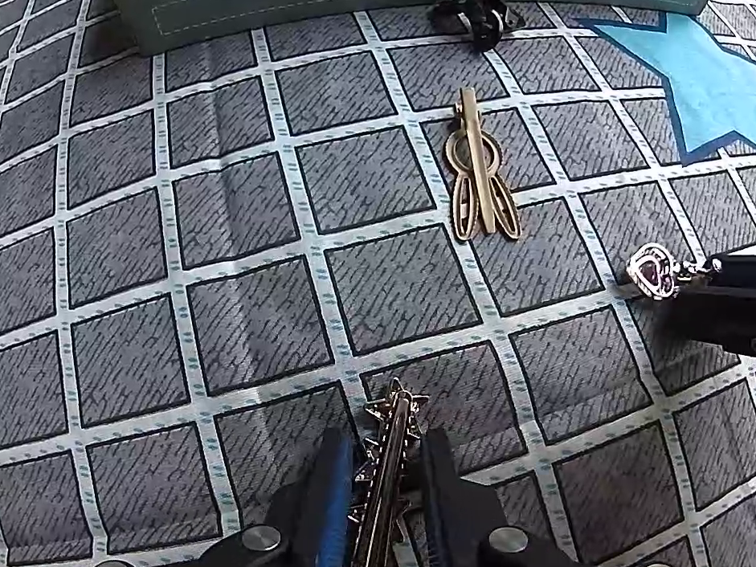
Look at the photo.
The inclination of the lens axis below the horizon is 69 degrees.
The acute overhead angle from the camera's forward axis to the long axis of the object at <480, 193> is 9 degrees.
